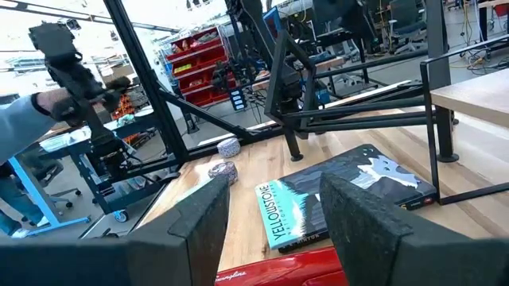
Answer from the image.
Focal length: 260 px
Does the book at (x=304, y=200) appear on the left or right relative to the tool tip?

Right, that's it.

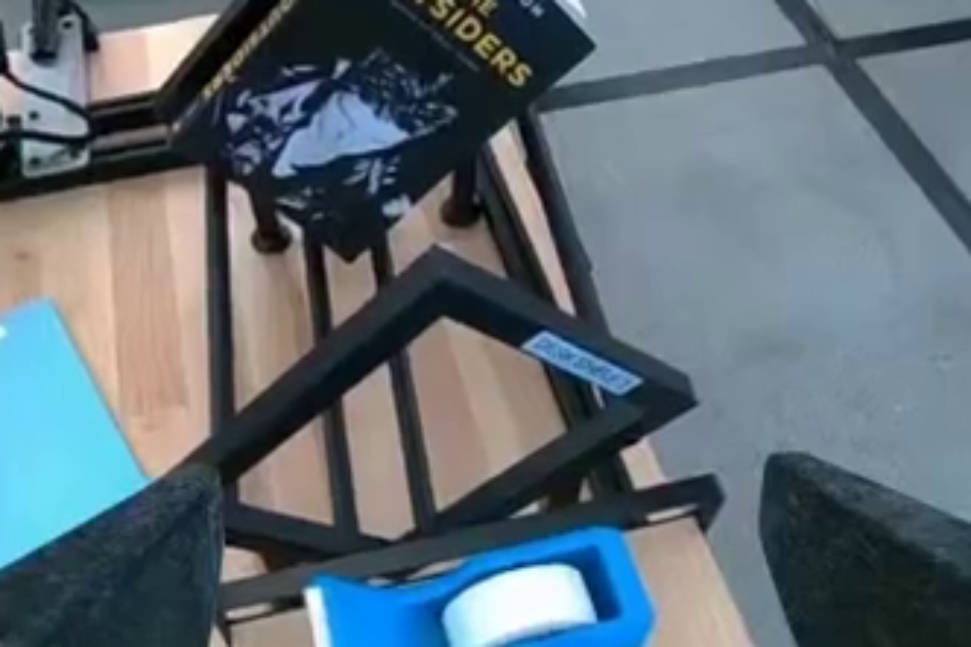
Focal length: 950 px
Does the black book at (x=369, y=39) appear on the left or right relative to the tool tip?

Left, that's it.

